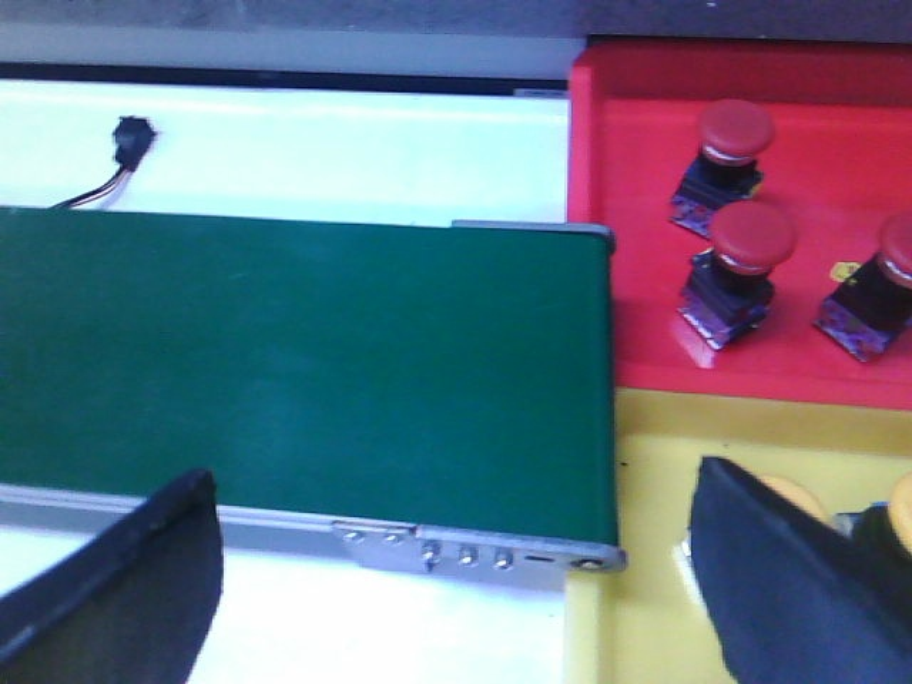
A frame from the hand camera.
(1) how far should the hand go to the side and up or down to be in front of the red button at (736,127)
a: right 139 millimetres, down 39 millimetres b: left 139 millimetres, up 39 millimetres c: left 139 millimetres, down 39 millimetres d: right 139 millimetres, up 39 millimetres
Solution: d
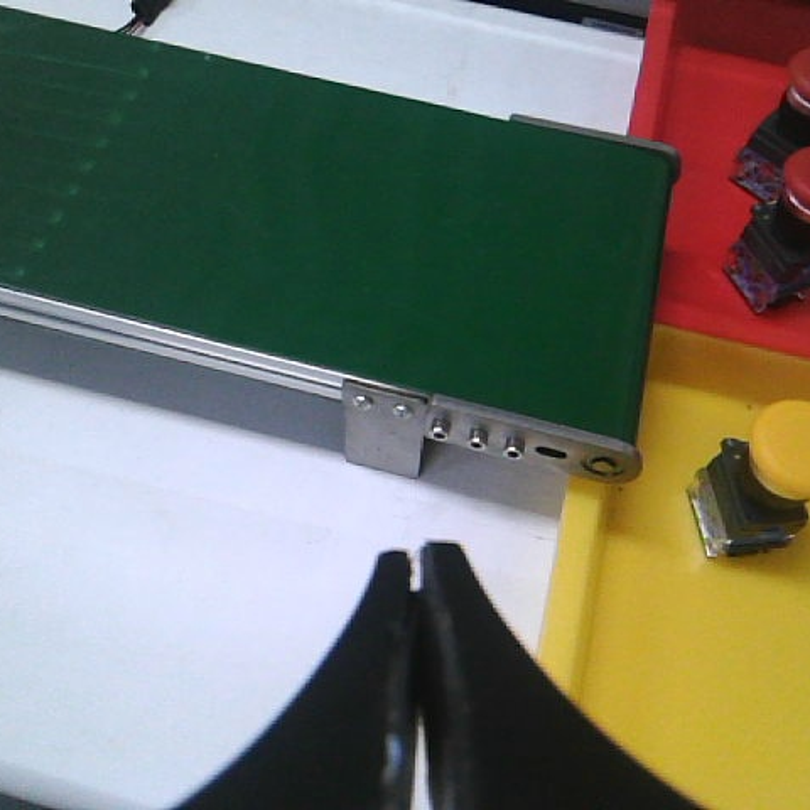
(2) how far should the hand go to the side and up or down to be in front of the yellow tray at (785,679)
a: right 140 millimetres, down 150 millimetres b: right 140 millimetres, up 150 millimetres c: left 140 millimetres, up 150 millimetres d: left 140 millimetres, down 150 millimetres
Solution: a
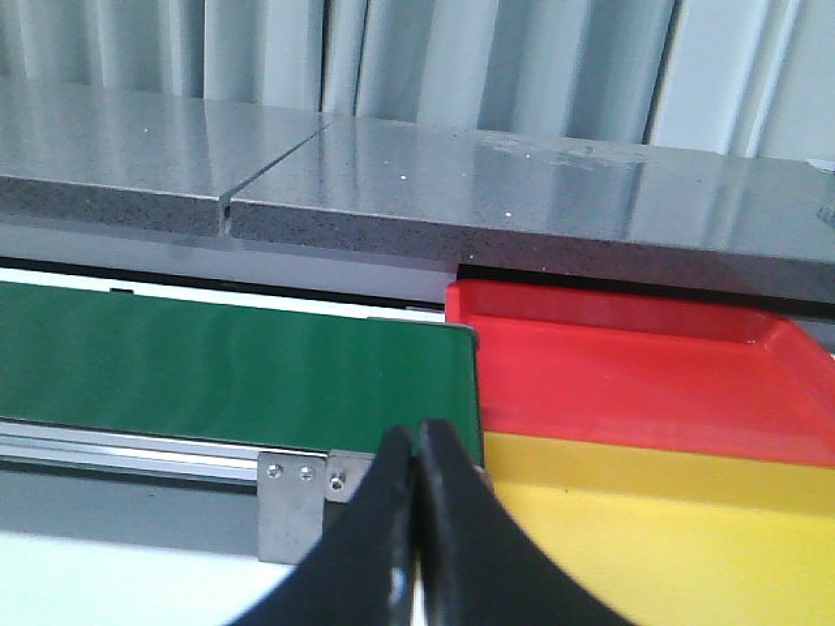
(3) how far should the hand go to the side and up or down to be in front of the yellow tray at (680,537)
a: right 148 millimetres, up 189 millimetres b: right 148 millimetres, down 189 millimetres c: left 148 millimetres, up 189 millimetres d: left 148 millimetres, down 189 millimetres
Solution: b
